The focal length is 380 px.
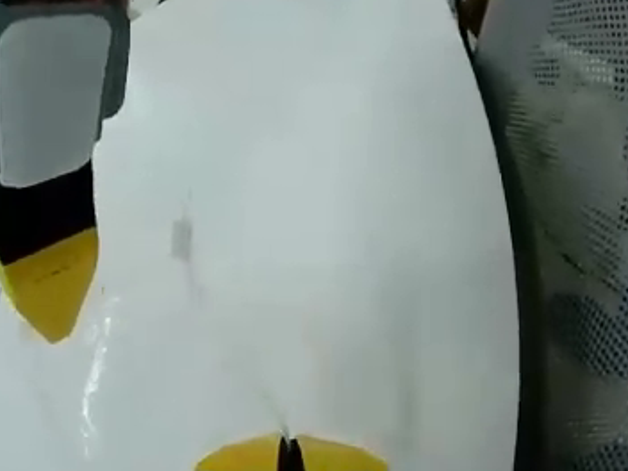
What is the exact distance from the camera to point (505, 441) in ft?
0.426

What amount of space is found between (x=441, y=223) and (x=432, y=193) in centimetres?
2.0

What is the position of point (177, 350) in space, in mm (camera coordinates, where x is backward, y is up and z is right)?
(-222, -73, -87)

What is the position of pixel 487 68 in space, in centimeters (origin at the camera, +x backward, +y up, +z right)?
(-22.1, 11.5, 12.0)

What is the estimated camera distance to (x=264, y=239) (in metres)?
0.235

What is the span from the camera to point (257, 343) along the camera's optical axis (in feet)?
0.663

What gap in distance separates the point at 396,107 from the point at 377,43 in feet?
0.286

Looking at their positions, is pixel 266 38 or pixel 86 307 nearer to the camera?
pixel 86 307

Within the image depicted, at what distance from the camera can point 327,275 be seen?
0.674 ft

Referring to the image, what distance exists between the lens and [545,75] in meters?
0.161

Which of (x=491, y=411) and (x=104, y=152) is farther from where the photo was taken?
(x=104, y=152)

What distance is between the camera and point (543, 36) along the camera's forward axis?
15.1cm

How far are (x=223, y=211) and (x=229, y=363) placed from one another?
0.109 m

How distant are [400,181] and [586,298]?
0.122 metres

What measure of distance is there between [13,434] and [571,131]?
516 mm

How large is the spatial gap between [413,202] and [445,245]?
32mm

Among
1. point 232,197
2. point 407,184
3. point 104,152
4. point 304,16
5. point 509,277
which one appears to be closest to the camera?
point 509,277

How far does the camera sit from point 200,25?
48.3cm

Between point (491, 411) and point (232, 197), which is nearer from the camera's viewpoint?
point (491, 411)

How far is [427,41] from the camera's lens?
0.868ft

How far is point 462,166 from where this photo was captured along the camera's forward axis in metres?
0.202

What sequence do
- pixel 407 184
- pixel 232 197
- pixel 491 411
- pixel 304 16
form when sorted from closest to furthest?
pixel 491 411 → pixel 407 184 → pixel 232 197 → pixel 304 16

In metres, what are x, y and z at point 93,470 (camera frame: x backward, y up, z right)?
(-0.201, -0.170, -0.159)
